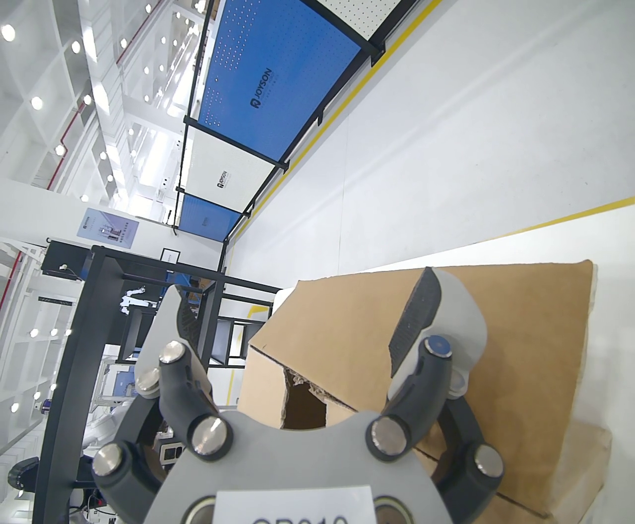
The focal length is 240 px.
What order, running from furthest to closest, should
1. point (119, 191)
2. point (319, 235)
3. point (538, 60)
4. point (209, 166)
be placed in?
point (119, 191)
point (209, 166)
point (319, 235)
point (538, 60)

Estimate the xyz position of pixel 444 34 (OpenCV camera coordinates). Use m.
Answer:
(0.743, -1.254, 1.180)

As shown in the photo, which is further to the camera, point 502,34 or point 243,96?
point 243,96

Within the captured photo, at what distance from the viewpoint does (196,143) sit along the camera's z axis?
8.081ft

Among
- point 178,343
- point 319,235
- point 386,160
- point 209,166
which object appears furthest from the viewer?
point 209,166

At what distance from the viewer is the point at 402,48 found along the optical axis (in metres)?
1.472

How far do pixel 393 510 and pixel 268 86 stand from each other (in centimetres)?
252.2

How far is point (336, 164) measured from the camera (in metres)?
1.821

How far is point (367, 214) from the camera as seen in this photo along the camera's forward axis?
4.436 feet

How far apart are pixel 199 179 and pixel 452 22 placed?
109.81 inches

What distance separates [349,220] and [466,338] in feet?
4.764

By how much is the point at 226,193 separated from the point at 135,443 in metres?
3.373

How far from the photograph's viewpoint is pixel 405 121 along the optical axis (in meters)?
1.295

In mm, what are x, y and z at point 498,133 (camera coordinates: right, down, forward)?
(705, -483, 828)

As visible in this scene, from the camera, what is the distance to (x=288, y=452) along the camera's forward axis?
2.19 inches

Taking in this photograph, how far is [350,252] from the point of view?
4.552 feet

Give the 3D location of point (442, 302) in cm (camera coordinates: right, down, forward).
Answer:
(4.5, 1.3, 8.0)

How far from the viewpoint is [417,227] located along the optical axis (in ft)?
3.413

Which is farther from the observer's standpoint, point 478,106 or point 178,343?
point 478,106

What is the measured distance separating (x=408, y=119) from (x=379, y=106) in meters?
0.369

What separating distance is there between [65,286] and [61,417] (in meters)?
4.494

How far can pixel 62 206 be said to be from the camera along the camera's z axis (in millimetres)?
3148

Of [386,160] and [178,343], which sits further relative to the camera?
[386,160]
